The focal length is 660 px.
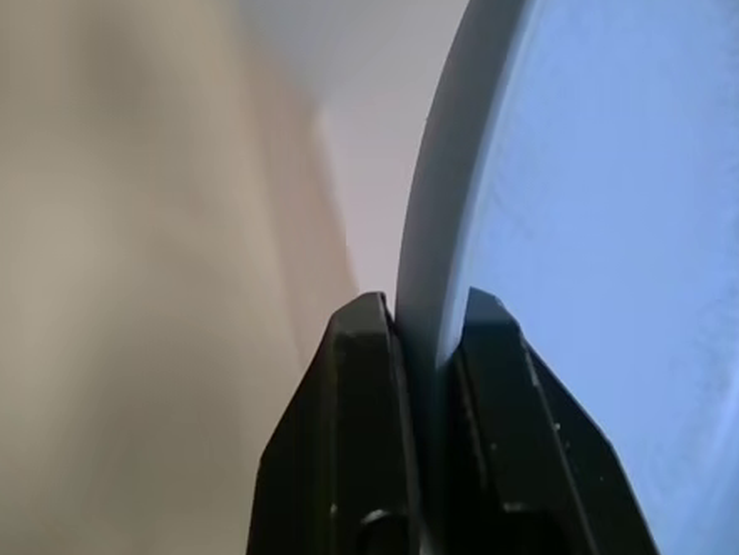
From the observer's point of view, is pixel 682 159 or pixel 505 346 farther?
pixel 682 159

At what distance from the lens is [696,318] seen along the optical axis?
0.188 meters

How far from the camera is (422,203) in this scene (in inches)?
3.10

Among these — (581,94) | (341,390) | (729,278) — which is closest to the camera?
(341,390)

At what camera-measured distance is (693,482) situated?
195mm

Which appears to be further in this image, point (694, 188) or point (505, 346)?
point (694, 188)

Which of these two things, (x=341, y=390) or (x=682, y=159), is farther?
(x=682, y=159)

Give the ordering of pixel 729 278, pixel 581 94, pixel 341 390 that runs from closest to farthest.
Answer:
pixel 341 390 < pixel 581 94 < pixel 729 278

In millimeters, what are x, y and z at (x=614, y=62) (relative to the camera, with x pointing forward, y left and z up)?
(135, -49, 43)

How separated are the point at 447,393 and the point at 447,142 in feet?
0.094

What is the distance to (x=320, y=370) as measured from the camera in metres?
0.073

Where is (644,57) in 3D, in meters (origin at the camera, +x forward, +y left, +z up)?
(0.143, -0.059, 0.047)

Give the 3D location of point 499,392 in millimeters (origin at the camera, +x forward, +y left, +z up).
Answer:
(69, -13, -12)

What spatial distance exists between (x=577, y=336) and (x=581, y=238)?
0.068 ft

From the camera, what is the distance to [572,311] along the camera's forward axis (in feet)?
0.451

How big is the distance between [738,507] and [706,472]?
2.5 centimetres

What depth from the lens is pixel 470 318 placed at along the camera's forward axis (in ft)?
0.260

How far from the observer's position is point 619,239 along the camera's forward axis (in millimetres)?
150

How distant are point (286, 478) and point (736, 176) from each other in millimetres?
173

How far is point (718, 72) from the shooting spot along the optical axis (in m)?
0.171

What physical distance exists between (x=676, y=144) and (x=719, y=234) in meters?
0.040

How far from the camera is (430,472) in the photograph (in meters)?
0.074
